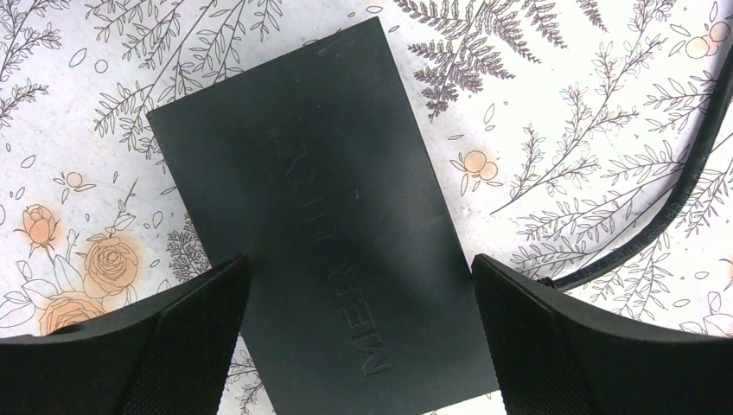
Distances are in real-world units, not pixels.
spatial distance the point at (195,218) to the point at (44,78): 11 centimetres
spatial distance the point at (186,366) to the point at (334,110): 10 centimetres
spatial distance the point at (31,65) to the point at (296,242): 15 centimetres
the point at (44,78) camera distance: 17 centimetres
